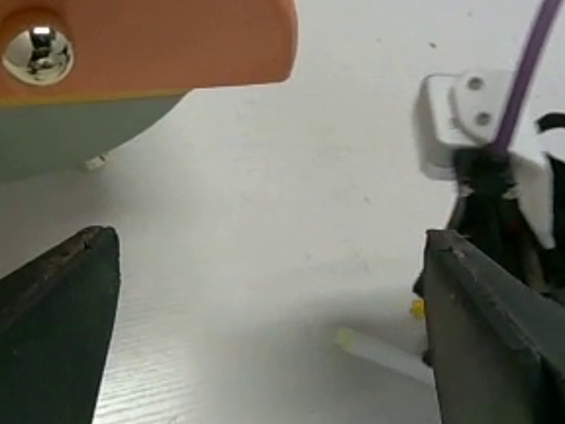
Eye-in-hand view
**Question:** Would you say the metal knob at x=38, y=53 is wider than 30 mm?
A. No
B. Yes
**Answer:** A. No

